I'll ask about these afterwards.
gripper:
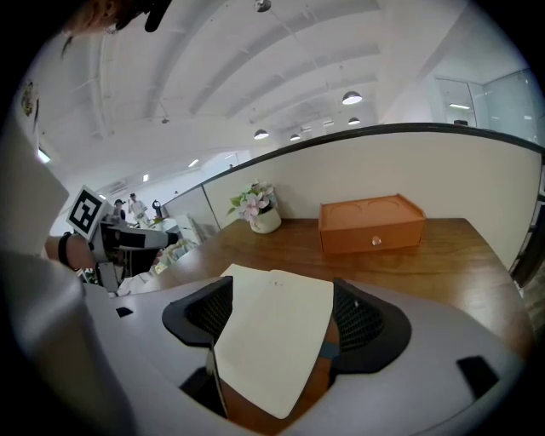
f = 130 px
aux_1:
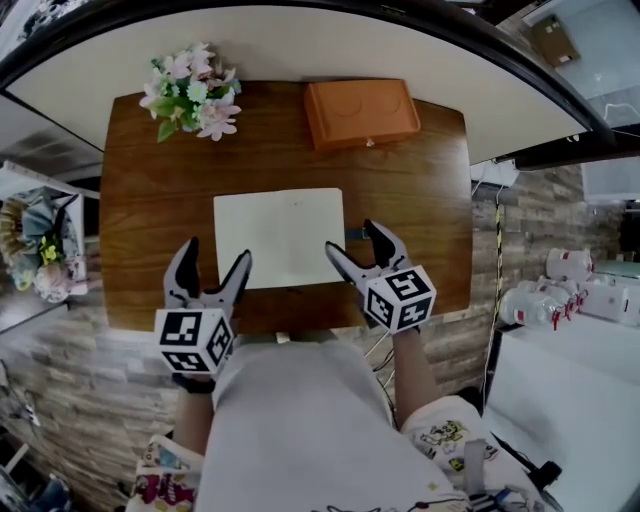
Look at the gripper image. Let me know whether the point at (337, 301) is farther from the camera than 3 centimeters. Yes
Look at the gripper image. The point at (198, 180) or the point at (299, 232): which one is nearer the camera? The point at (299, 232)
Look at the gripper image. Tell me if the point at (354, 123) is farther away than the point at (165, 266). Yes
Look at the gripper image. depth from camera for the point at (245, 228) 56 centimeters
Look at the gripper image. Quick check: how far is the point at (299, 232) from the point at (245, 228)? 26 centimeters
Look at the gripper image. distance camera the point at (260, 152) 508 centimeters
